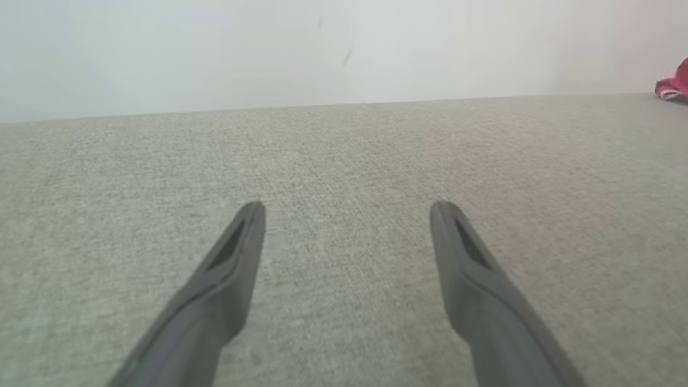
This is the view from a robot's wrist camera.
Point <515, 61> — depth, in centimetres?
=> 56.3cm
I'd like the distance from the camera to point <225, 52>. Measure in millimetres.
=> 418mm
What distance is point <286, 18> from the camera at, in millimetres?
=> 424mm
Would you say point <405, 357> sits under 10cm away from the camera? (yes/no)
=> No
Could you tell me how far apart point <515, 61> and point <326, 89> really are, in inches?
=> 10.8in
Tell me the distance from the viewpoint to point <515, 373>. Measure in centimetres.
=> 6.6cm
